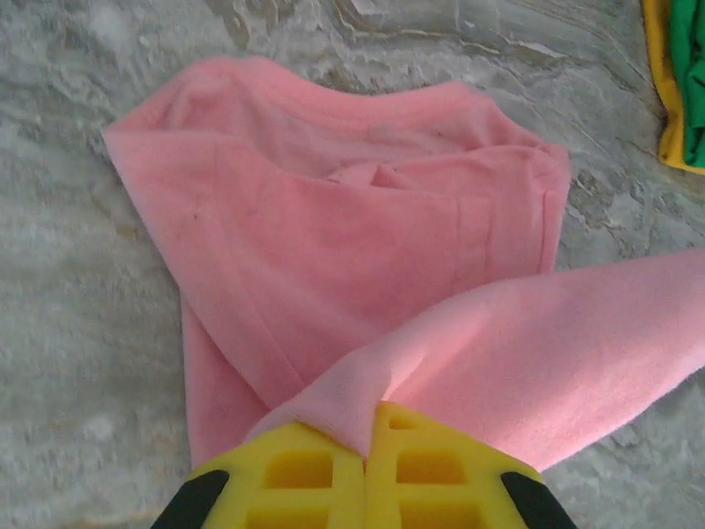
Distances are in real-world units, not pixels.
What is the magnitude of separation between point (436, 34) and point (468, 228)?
0.425ft

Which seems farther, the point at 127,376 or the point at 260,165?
the point at 260,165

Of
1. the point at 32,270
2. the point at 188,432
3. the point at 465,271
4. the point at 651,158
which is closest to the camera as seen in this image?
the point at 32,270

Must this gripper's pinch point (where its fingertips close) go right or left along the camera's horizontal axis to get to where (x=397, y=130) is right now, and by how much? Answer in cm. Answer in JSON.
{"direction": "right", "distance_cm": 2.2}

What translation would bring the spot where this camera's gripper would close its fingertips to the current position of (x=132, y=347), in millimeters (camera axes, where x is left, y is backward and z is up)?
(97, -90, 0)

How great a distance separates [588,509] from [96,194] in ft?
1.263

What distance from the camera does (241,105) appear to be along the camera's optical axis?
0.209 m

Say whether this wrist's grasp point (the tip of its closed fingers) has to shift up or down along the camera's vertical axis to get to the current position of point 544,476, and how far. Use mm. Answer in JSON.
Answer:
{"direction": "down", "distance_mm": 115}

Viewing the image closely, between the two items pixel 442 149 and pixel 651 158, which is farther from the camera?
pixel 651 158

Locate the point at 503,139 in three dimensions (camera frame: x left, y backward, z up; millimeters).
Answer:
(-99, -293, 85)

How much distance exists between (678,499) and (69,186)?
20.44 inches

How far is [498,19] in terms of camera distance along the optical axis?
1.017 ft

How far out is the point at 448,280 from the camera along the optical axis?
0.258 m

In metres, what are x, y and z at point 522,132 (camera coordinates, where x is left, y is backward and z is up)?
(-0.116, -0.302, 0.093)

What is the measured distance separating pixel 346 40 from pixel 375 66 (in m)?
0.022

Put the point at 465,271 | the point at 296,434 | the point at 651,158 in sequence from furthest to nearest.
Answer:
1. the point at 651,158
2. the point at 465,271
3. the point at 296,434

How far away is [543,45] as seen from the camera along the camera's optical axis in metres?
0.334

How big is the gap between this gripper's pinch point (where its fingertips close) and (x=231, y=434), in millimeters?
124

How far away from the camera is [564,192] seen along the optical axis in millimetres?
317

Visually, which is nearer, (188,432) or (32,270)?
(32,270)

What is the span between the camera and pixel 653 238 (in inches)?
15.57

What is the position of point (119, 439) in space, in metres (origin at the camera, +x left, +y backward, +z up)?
(0.099, -0.178, -0.072)

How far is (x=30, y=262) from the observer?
0.167 metres

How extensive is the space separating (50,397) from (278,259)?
0.108 m

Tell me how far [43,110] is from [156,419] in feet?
0.444

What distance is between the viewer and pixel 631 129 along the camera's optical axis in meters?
0.389

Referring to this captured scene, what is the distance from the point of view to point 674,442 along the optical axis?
390 mm
